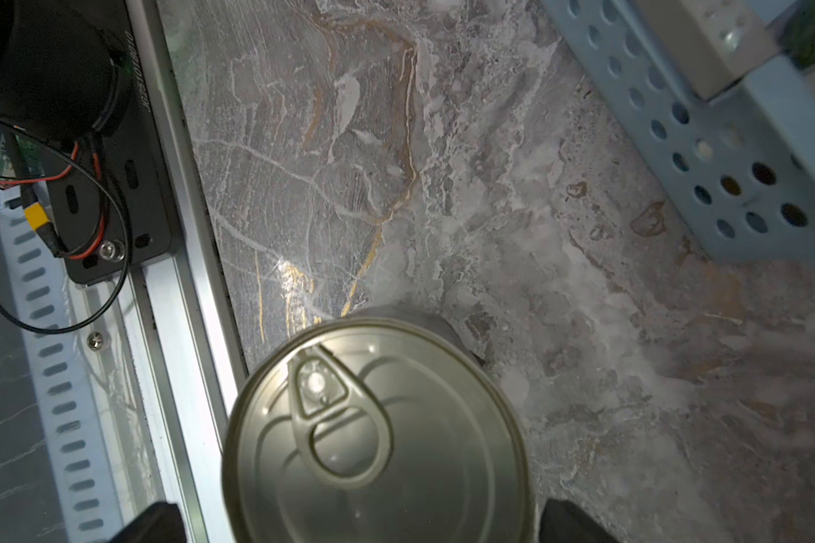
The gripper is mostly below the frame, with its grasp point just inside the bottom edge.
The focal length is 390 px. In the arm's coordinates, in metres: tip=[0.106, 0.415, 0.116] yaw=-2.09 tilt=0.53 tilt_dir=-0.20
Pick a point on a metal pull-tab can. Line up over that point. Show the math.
Metal pull-tab can: pixel (377, 481)
Where the gripper would land: (367, 521)
Offset right in the picture ≈ 0.002 m
Offset up in the picture ≈ 0.010 m
Picture right, in the arm's axes = (cos(yaw), sin(yaw)) = (cos(-2.09), sin(-2.09)) = (-0.496, -0.868)
Picture up, in the arm's axes = (-sin(yaw), cos(yaw)) = (0.868, -0.496)
Move = offset right × picture right + offset up × picture up = 0.002 × (-0.496, -0.868) + 0.010 × (0.868, -0.496) = (0.008, -0.007) m
Goal = tip + move = (0.106, 0.415) + (0.008, -0.007) = (0.114, 0.408) m
Distance to move = √(0.008² + (-0.007)²) = 0.011 m
Already lined up (within 0.02 m)? 0.011 < 0.02, so yes
